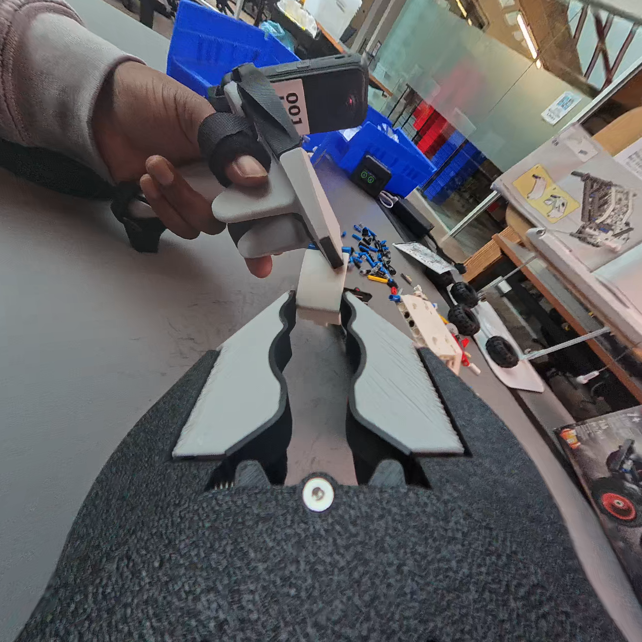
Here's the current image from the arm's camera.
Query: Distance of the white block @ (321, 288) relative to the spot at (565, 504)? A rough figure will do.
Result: Roughly 0.41m.
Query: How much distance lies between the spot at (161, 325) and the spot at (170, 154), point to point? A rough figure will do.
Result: Around 0.11m, point to point.
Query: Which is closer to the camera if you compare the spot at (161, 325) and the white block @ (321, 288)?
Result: Should be the white block @ (321, 288).
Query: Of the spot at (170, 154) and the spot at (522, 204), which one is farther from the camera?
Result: The farther one is the spot at (522, 204).
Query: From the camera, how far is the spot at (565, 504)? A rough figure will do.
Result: 0.32m.
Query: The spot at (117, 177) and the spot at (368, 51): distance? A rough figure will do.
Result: Somewhere around 6.79m.
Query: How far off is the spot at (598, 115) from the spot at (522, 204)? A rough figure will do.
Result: My estimate is 4.50m.
